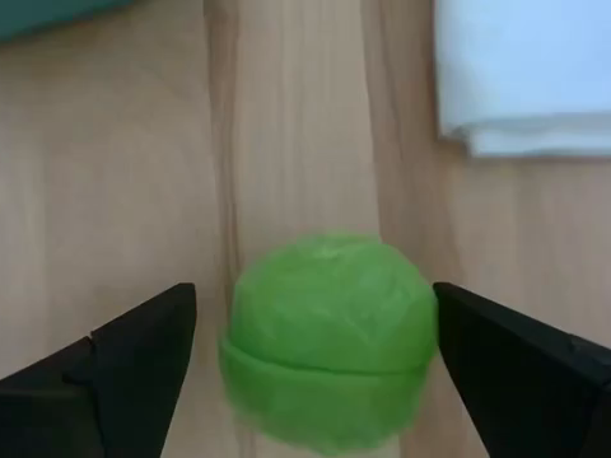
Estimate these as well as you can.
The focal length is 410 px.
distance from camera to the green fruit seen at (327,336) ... 8.9 cm
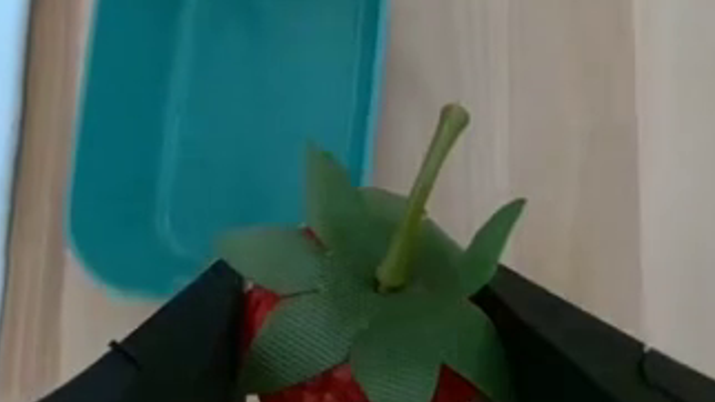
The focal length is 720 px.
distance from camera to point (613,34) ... 29.6 cm
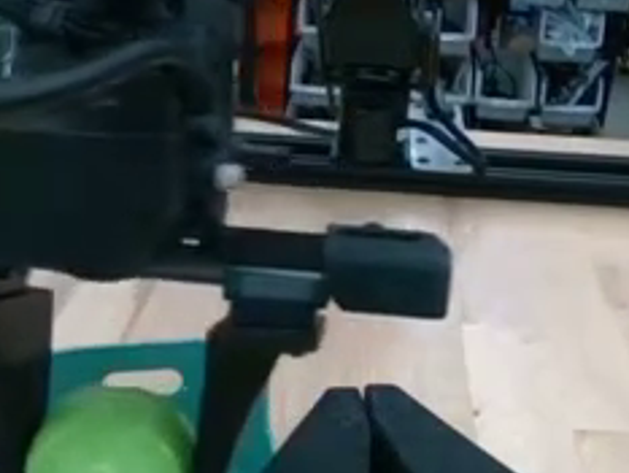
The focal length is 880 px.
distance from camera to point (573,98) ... 237.2 cm
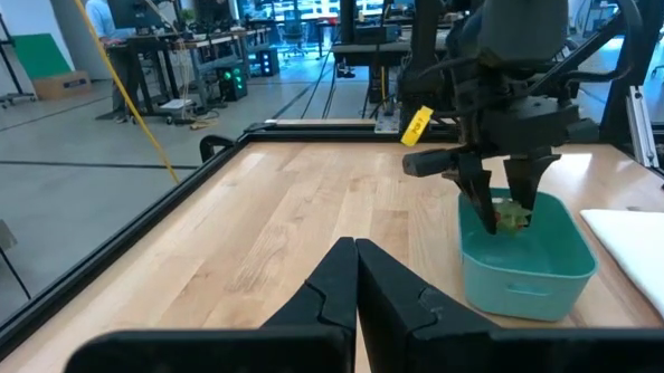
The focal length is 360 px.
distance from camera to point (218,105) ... 478.0 cm
